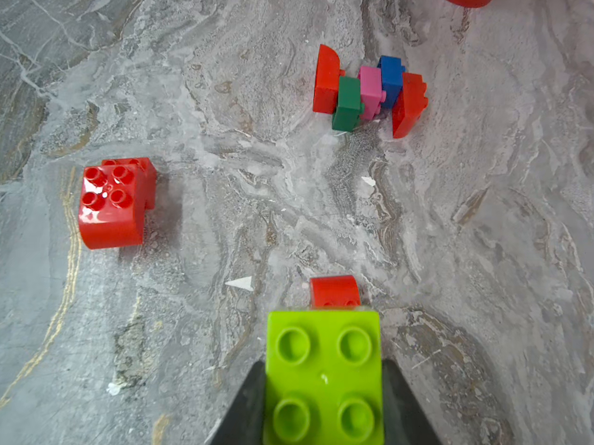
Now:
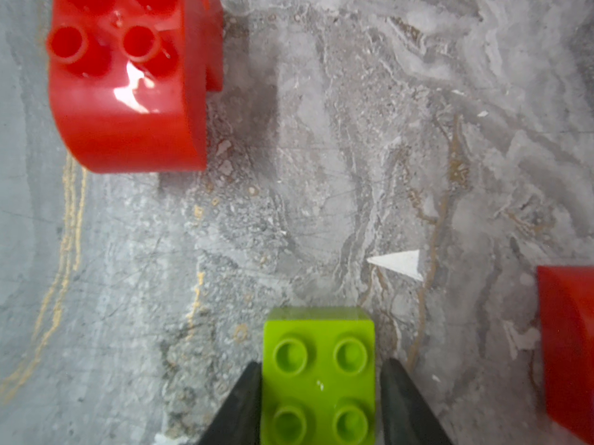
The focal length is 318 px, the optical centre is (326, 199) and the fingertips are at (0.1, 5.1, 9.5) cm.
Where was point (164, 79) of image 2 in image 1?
[126, 208]
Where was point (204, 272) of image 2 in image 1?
[140, 297]
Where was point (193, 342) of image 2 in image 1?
[132, 332]
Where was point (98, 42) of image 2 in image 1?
[101, 197]
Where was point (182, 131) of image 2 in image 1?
[133, 228]
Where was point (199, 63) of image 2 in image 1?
[142, 198]
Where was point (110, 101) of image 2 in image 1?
[102, 218]
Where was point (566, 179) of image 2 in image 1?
[324, 236]
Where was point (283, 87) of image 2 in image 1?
[185, 204]
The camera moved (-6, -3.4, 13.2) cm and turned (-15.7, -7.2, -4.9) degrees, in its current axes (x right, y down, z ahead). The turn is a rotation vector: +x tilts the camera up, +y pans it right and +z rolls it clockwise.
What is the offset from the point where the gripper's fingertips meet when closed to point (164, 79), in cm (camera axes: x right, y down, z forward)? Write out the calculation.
Match in image 1: (126, 208)
Lens distortion: small, but non-square pixels can throw off triangulation
Depth ~ 7.9 cm
Right of the camera ~ -4.0 cm
Down from the camera ~ -2.8 cm
From the fingertips = (right, down, depth) - fingertips = (-4.0, -2.8, 7.9) - (0.1, 5.1, 9.5) = (-4.1, -7.9, -1.6) cm
Between the fingers? no
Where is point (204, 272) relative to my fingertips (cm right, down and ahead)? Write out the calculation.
Match in image 1: (140, 297)
Lens distortion: small, but non-square pixels can throw off triangulation
Depth ~ 10.8 cm
Right of the camera ~ -4.2 cm
Down from the camera ~ 2.3 cm
From the fingertips = (right, down, depth) - fingertips = (-4.2, 2.3, 10.8) - (0.1, 5.1, 9.5) = (-4.3, -2.8, 1.3) cm
Between the fingers? no
